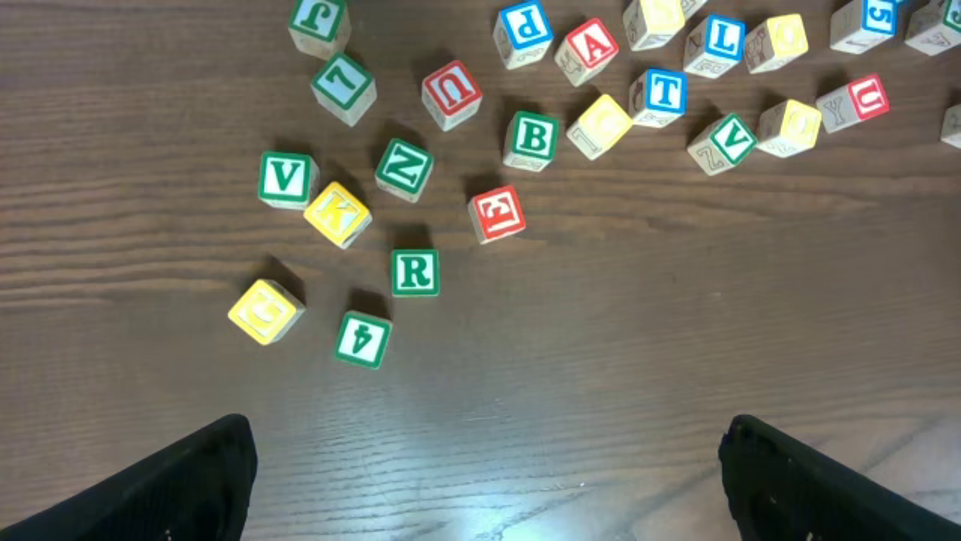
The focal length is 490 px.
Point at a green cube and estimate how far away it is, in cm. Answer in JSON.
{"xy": [406, 167], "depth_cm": 31.5}
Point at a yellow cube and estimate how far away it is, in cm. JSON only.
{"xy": [338, 215], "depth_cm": 30.8}
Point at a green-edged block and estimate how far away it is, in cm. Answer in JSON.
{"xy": [365, 329], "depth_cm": 30.7}
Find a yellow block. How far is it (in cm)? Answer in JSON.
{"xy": [605, 120], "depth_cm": 33.8}
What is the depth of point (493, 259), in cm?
35.2
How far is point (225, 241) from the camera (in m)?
0.325
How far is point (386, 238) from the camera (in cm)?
34.1
